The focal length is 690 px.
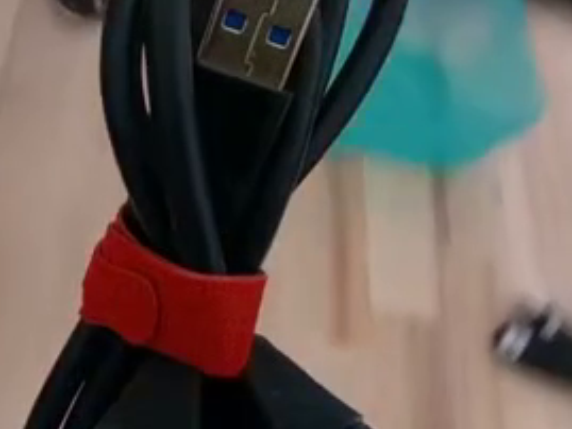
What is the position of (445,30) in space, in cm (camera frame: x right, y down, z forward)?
(10.9, -13.0, 52.6)

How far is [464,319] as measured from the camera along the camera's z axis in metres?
0.414

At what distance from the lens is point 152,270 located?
93 millimetres

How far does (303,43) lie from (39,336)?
260 mm

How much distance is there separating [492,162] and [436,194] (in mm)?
57

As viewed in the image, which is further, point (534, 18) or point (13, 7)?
point (534, 18)

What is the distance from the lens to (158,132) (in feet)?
0.303

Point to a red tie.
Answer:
[179,298]

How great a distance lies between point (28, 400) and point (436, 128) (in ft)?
0.917

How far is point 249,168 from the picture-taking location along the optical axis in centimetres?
10.2

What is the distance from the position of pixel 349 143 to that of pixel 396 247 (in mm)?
74

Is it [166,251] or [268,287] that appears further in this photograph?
[268,287]

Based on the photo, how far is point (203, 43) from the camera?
9.9 cm

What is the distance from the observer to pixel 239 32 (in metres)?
0.099

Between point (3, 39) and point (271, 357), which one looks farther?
point (3, 39)

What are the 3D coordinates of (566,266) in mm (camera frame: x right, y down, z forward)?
(169, 33, 464)

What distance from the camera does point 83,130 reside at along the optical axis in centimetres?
38.9

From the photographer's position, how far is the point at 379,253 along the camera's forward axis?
1.368 feet
